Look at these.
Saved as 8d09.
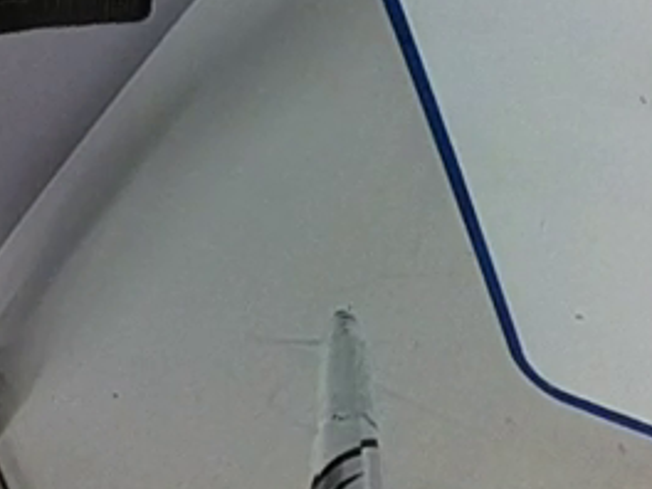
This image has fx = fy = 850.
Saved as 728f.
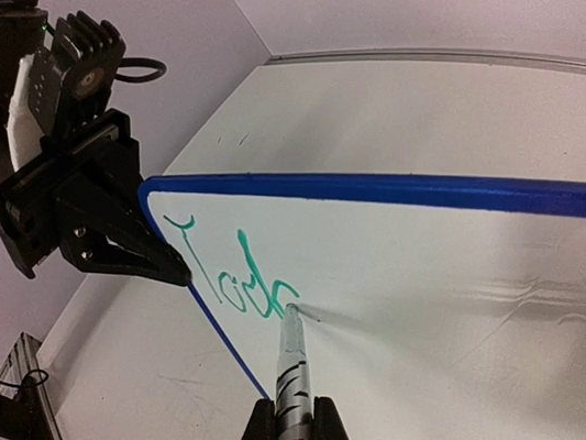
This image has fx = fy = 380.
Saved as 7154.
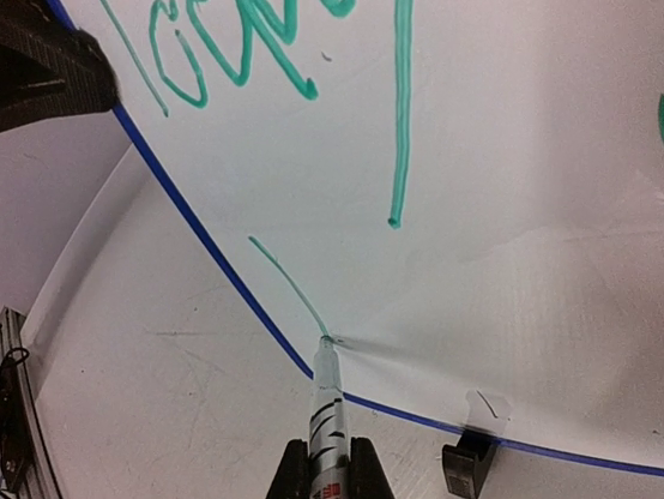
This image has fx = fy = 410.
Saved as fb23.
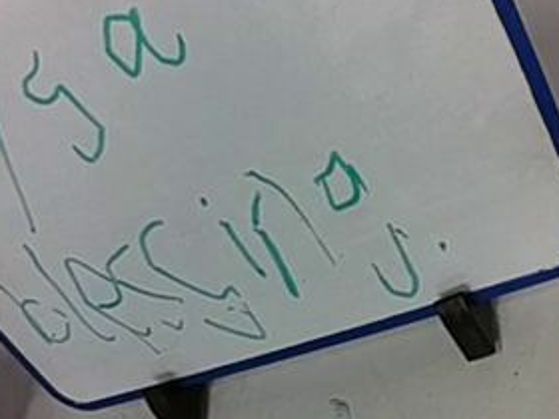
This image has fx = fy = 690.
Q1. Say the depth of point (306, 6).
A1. 21.6 centimeters

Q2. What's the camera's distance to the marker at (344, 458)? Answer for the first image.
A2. 11.1 centimeters

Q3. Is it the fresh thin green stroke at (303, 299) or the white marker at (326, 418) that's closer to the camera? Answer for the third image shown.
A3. the white marker

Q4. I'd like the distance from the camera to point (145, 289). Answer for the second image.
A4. 48.1 centimeters

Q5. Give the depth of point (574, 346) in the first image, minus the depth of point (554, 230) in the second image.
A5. 21.3 centimeters

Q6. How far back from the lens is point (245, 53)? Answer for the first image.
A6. 59.9 centimeters

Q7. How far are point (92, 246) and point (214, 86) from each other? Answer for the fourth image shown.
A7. 10.2 centimeters

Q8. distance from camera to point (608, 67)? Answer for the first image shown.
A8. 18.8 centimeters

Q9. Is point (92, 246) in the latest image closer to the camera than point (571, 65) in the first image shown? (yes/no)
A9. no

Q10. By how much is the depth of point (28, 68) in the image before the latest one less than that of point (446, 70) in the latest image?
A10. 11.6 centimeters

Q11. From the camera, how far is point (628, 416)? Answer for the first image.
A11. 28.4 centimeters

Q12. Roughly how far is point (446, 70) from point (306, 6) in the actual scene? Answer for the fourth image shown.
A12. 5.0 centimeters

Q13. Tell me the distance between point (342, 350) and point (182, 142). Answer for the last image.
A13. 12.8 centimeters

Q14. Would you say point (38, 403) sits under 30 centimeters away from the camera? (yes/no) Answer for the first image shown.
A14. no

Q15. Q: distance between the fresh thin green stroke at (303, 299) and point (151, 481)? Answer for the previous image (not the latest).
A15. 21.7 centimeters

